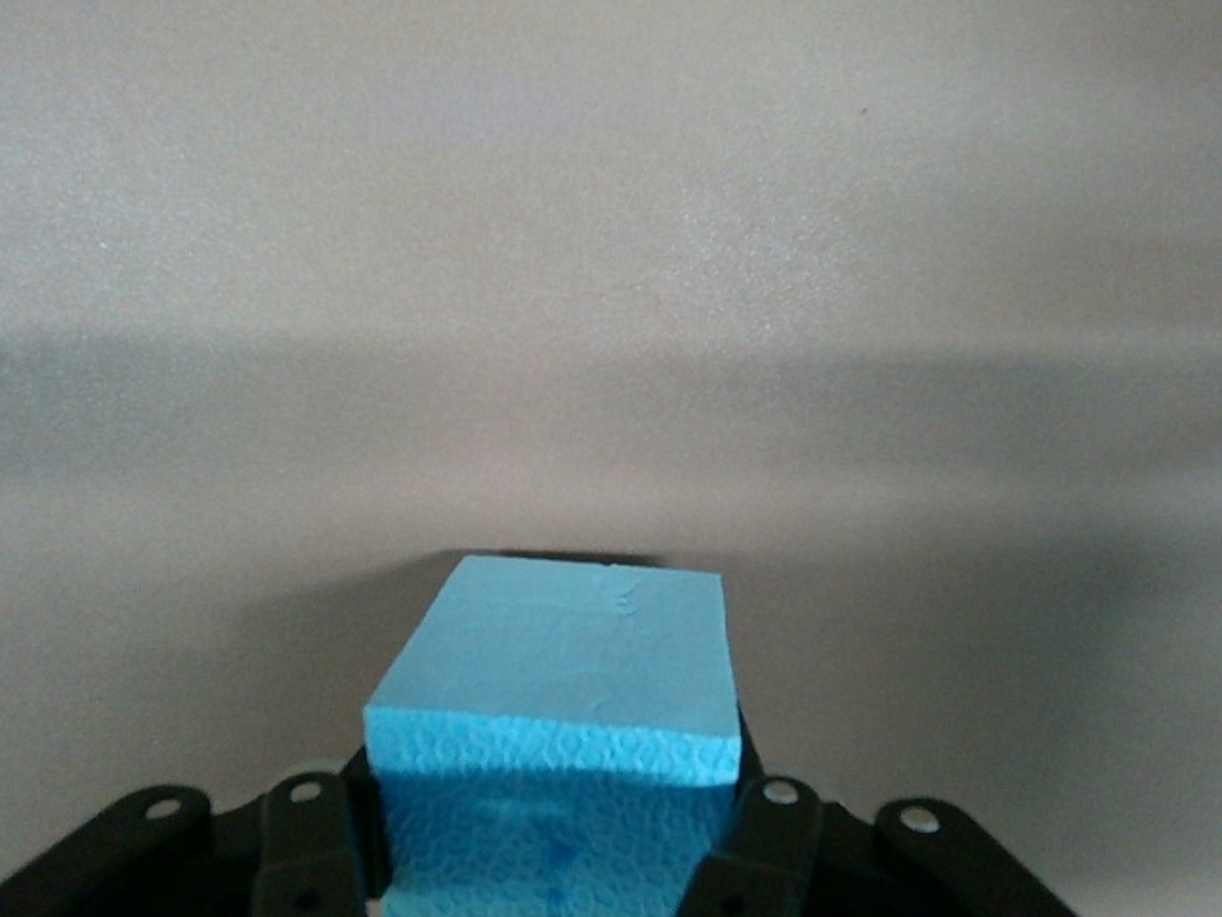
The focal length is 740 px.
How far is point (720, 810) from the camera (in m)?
0.115
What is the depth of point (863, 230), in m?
0.180
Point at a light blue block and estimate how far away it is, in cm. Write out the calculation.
Location: (554, 740)
Opposite edges: (367, 737), (739, 737)
Size in pixels = 739 - 367 = 372 px
Actual size: about 5.8 cm
Depth = focal length * actual size / size in pixels = 740 * 5.8 / 372 = 11.5 cm
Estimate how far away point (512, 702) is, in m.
0.115
